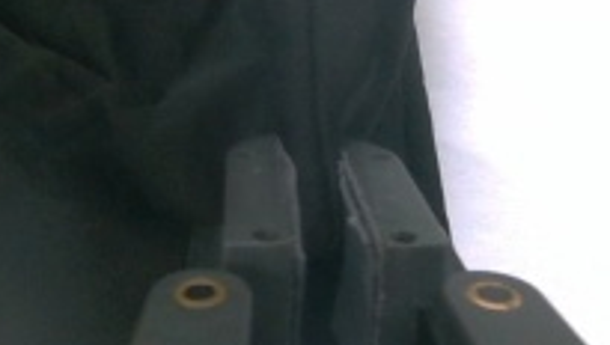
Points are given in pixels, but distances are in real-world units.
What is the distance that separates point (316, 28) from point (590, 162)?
0.236ft

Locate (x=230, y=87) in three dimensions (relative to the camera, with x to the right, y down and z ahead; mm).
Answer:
(-19, -21, 158)

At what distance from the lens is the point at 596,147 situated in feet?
0.524

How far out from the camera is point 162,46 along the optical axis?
6.61 inches

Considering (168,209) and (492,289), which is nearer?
(492,289)

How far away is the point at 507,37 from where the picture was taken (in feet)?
0.571

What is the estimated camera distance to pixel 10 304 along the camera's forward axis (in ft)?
0.504

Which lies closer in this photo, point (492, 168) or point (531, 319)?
point (531, 319)

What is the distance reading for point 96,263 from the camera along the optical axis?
0.157 m

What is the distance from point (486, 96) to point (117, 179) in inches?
3.79

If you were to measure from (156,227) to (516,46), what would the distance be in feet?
0.340

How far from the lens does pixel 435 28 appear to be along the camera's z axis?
17.7cm

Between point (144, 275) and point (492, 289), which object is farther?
point (144, 275)

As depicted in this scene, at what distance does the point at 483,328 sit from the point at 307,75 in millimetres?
91

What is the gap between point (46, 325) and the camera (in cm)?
14.7

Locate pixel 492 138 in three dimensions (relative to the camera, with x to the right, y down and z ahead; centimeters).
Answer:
(4.6, -0.9, 16.3)

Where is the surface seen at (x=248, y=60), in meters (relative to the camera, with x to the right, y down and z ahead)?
(-0.014, -0.028, 0.160)

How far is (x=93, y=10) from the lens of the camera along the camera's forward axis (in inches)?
6.67

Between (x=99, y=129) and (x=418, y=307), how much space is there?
112 millimetres

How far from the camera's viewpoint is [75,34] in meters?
0.171
